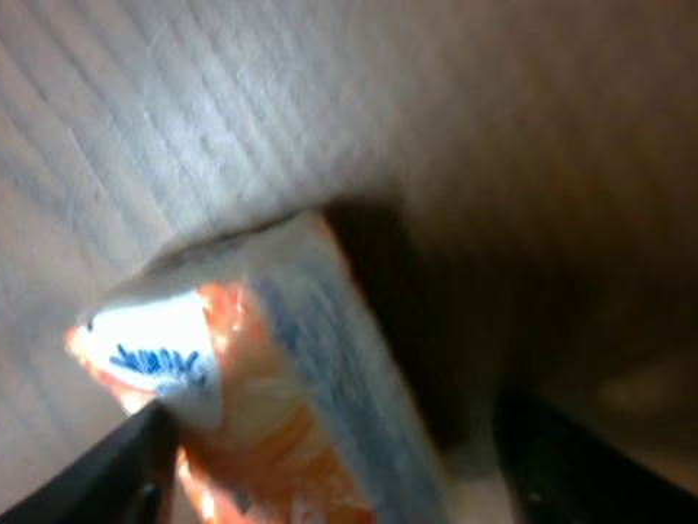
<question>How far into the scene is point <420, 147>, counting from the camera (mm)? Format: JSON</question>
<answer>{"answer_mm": 79}</answer>
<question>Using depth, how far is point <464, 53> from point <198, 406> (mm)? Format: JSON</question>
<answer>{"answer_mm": 73}</answer>
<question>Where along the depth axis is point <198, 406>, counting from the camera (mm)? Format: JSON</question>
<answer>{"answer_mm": 82}</answer>
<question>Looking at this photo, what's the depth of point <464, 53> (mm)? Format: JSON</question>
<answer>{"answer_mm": 72}</answer>
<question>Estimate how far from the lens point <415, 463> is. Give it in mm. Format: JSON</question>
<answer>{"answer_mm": 83}</answer>
